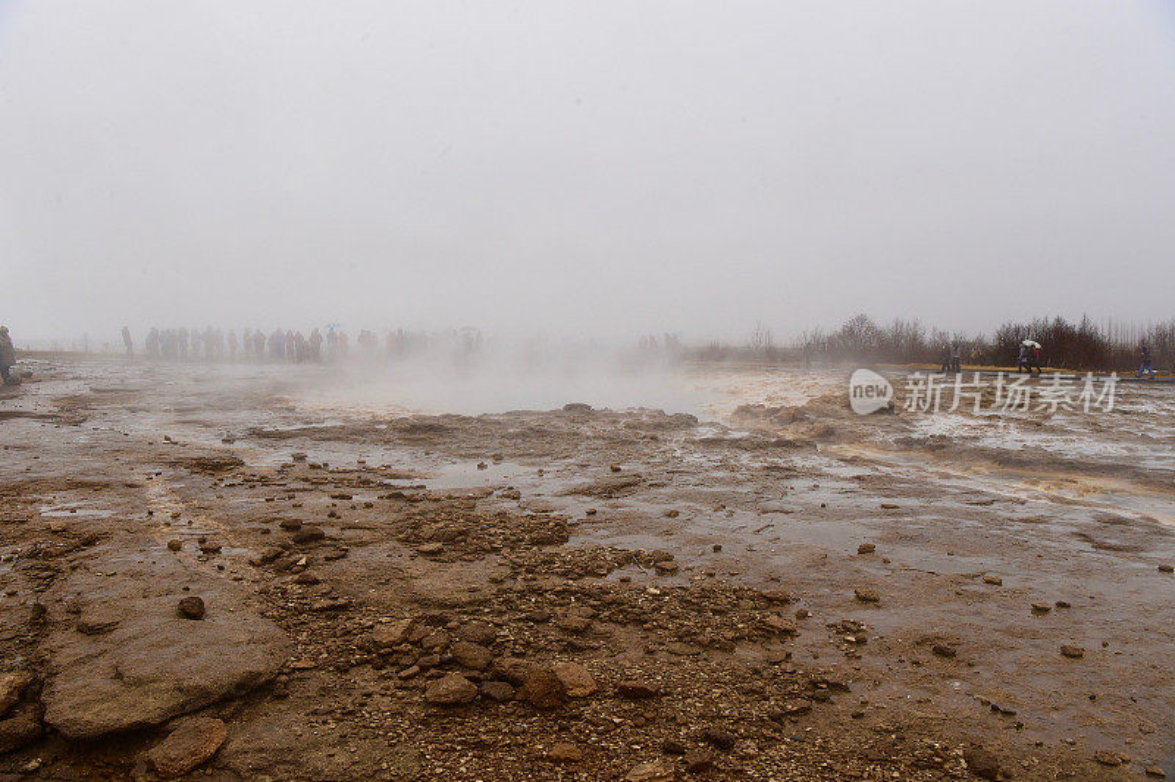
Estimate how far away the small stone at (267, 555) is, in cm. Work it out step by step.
Edges: (252, 565), (283, 547)
Actual size ~ 30.6 cm
Size in the image = sqrt((283 - 252)**2 + (565 - 547)**2) = 36 px
Focal length ~ 610 px
Distance = focal length * actual size / size in the image = 610 * 30.6 / 36 = 518.5 cm
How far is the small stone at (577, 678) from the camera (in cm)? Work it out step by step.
Edges: (567, 662), (586, 697)
Actual size ~ 22.1 cm
Size in the image = sqrt((586 - 567)**2 + (697 - 662)**2) = 40 px
Distance = focal length * actual size / size in the image = 610 * 22.1 / 40 = 337.0 cm
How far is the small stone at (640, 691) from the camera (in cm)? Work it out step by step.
Edges: (616, 690), (660, 690)
Actual size ~ 24.2 cm
Size in the image = 660 - 616 = 44 px
Distance = focal length * actual size / size in the image = 610 * 24.2 / 44 = 335.5 cm
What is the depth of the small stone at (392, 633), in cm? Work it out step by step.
Edges: (369, 636), (412, 628)
Actual size ~ 27.8 cm
Size in the image = sqrt((412 - 369)**2 + (636 - 628)**2) = 44 px
Distance = focal length * actual size / size in the image = 610 * 27.8 / 44 = 385.4 cm
